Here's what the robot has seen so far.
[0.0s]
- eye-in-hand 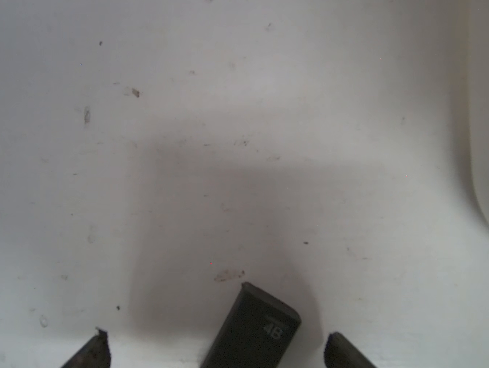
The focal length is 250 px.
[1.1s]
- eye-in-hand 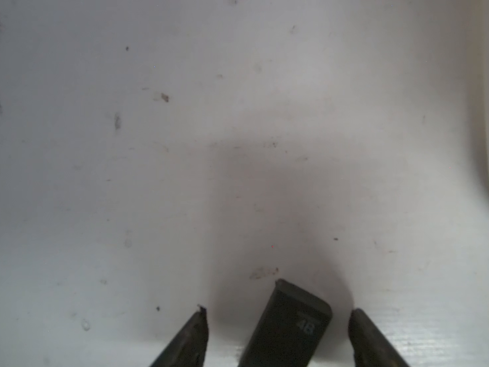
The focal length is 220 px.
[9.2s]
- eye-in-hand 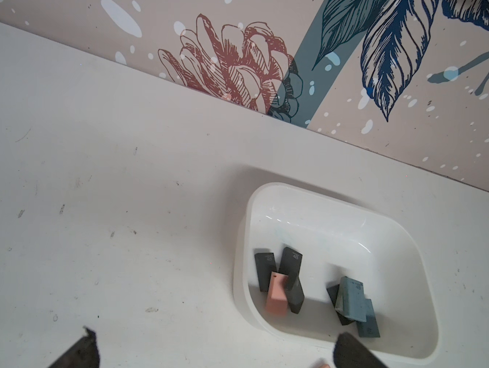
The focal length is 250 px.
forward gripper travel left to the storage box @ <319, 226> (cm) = 24.5
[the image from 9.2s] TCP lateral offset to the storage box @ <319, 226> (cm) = right: 15.6
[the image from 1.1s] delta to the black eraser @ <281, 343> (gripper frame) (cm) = right: 0.3, down: 0.5, back: 0.6
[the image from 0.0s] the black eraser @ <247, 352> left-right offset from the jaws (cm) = right: 1.3
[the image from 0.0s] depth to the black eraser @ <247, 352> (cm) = 9.7
